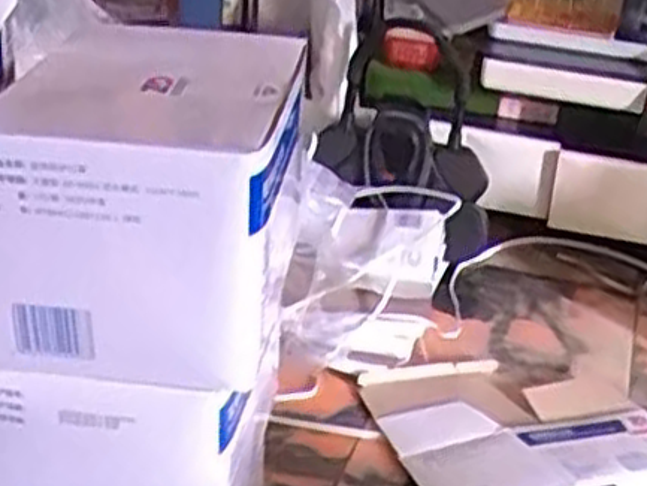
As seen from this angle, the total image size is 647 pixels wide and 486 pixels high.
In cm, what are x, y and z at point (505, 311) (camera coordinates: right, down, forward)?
(32.5, 12.3, 174.1)

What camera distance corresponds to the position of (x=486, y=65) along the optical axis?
1.781 meters

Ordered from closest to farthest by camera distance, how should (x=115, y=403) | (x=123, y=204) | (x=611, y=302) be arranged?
(x=123, y=204) < (x=115, y=403) < (x=611, y=302)

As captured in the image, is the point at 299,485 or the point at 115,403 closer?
the point at 115,403

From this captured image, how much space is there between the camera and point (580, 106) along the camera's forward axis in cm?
186.6

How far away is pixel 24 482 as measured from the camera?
0.737 metres

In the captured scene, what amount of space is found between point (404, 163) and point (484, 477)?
2.060 ft

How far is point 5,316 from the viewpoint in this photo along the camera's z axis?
2.216 feet

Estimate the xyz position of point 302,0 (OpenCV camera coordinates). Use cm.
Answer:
(-3.9, -46.2, 189.8)

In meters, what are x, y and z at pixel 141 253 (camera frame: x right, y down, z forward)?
(-0.116, 0.007, 0.641)

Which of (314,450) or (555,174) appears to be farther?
(555,174)

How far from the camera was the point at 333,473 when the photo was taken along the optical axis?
1.379m

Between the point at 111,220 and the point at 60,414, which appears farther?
the point at 60,414

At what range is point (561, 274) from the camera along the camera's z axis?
73.01 inches

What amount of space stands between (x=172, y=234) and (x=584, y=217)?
1373 millimetres

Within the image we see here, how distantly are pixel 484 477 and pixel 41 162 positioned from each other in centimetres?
90.6

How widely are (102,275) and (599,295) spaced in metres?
1.266

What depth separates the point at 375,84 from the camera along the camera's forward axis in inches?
74.03

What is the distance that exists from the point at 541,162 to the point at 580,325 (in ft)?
1.122

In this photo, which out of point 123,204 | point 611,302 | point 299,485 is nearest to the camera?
point 123,204

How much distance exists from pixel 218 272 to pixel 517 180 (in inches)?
53.80

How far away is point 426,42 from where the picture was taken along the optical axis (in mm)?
1813

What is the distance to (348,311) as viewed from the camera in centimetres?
154.0
